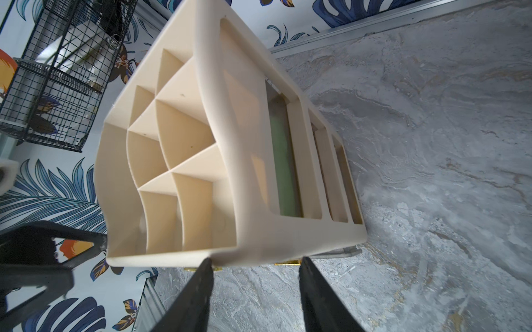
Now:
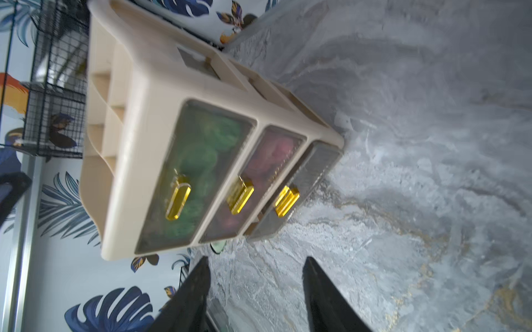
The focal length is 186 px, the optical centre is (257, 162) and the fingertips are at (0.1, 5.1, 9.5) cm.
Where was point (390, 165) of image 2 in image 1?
[375, 204]
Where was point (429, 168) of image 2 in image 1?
[406, 211]
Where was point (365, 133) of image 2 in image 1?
[356, 174]
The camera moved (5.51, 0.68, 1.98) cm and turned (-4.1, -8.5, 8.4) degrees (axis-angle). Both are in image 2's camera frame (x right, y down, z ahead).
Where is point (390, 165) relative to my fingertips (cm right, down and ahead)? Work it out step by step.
Match in image 1: (375, 204)
Lens distortion: small
Without the rotation = (375, 204) rotated by (4.1, 8.5, -8.4) degrees = (421, 173)
Disparity in x = 421 - 390 = 31 px
Pixels from centre = 421 - 257 = 164 px
Depth = (focal length · move right - pixels from centre · move ahead) / disparity = (186 · 5.51 - 164 · 1.98) / 31 = (1024.86 - 324.72) / 31 = 700.14 / 31 = 22.6 cm
Right of the camera = (x - centre x) · depth / focal length = (390 - 257) · 22.6 / 186 = 16.2 cm
Down from the camera = (y - centre y) · depth / focal length = (165 - 162) · 22.6 / 186 = 0.4 cm
Offset = (right, down, depth) - fingertips = (16.2, 0.4, 22.6) - (0.1, 5.1, 9.5) = (16.1, -4.7, 13.1) cm
Between the fingers? no
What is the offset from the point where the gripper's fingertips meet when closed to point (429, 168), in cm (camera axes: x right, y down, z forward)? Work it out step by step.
Match in image 1: (406, 211)
Lens distortion: small
Without the rotation = (406, 211) rotated by (4.1, 8.5, -8.4) degrees = (461, 176)
Disparity in x = 461 - 429 = 32 px
Pixels from centre = 461 - 257 = 204 px
Depth = (focal length · move right - pixels from centre · move ahead) / disparity = (186 · 5.51 - 204 · 1.98) / 32 = (1024.86 - 403.92) / 32 = 620.94 / 32 = 19.4 cm
Right of the camera = (x - centre x) · depth / focal length = (429 - 257) · 19.4 / 186 = 17.9 cm
Down from the camera = (y - centre y) · depth / focal length = (168 - 162) · 19.4 / 186 = 0.6 cm
Offset = (right, down, depth) - fingertips = (17.9, 0.6, 19.4) - (0.1, 5.1, 9.5) = (17.8, -4.5, 9.9) cm
Between the fingers? no
